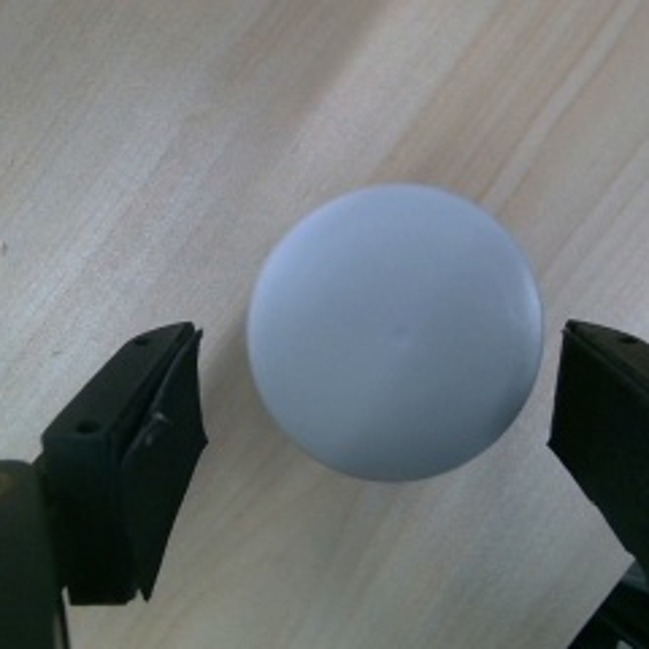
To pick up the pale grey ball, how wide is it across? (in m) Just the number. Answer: 0.042
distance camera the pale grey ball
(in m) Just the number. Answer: 0.082
